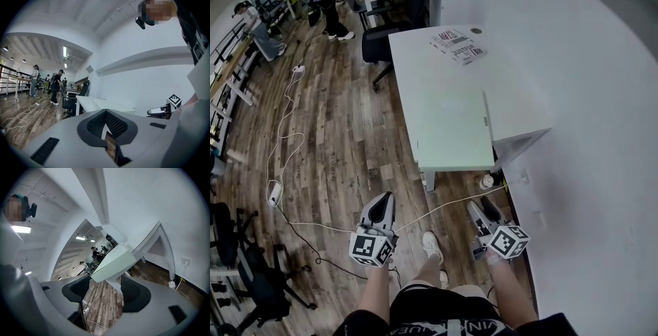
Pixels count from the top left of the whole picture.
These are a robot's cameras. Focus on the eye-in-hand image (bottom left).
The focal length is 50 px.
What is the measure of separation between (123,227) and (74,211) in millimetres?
2006

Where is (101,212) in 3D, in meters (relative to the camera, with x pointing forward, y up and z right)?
(0.847, 0.793, -0.075)

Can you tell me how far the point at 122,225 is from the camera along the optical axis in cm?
80.3

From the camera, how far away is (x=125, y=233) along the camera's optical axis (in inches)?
39.97

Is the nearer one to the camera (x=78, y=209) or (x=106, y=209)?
(x=106, y=209)

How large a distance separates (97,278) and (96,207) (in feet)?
3.187

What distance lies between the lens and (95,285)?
2.068 meters

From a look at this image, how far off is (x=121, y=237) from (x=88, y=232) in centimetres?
308.6

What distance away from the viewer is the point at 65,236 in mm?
1650

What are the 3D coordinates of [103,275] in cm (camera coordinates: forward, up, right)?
(23.3, -11.7, -0.9)

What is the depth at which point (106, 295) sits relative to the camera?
1.094 m

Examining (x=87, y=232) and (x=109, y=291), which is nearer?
(x=109, y=291)

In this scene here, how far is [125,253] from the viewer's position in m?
0.184

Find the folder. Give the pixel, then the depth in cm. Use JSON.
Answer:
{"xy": [113, 262], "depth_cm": 20.2}

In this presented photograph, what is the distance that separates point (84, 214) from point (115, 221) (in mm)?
1296

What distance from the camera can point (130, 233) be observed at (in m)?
0.771

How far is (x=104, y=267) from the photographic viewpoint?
221mm

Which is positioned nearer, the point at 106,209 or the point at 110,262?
the point at 110,262
